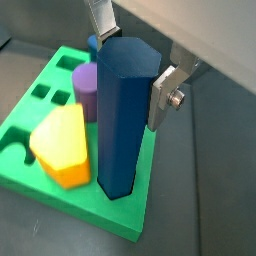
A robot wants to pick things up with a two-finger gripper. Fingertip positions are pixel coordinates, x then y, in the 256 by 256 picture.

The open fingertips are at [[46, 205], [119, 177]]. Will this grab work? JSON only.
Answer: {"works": false, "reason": "slips"}

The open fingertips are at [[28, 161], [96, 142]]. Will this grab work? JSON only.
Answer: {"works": true}

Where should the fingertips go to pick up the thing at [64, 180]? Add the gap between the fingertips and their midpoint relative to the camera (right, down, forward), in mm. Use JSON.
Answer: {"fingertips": [[29, 172], [96, 135]], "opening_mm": 86, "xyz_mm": [-76, 23, 198]}

